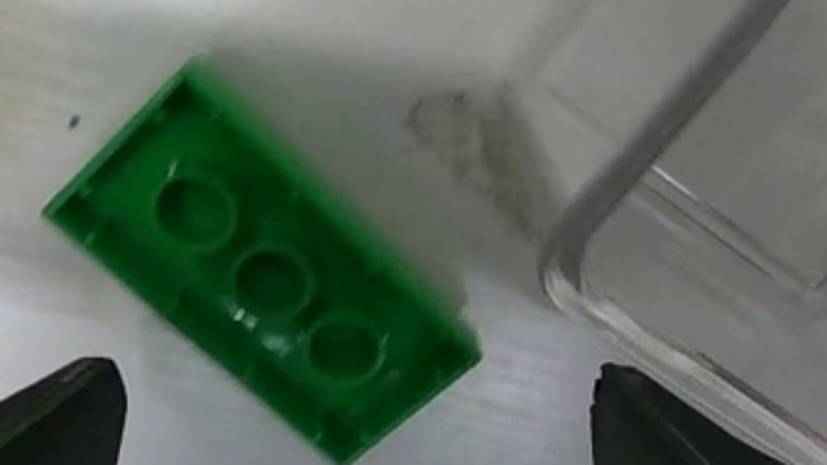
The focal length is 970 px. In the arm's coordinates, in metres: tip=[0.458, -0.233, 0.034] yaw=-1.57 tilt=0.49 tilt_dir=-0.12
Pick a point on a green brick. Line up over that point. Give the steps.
Green brick: pixel (263, 263)
Where the gripper would land: (339, 372)
Gap right in the picture ≈ -0.012 m
Gap up in the picture ≈ 0.018 m
Picture right, in the arm's axes = (cos(yaw), sin(yaw)) = (cos(-1.57), sin(-1.57)) = (0.001, -1.000)
Picture up, in the arm's axes = (-sin(yaw), cos(yaw)) = (1.000, 0.001)
Move = gap right * picture right + gap up * picture up = -0.012 * (0.001, -1.000) + 0.018 * (1.000, 0.001) = (0.018, 0.012) m
New position = tip + move = (0.458, -0.233) + (0.018, 0.012) = (0.476, -0.221) m
Length of the move = sqrt(0.018^2 + 0.012^2) = 0.022 m
Lined up before the move (within 0.02 m)? 0.022 >= 0.02, so no
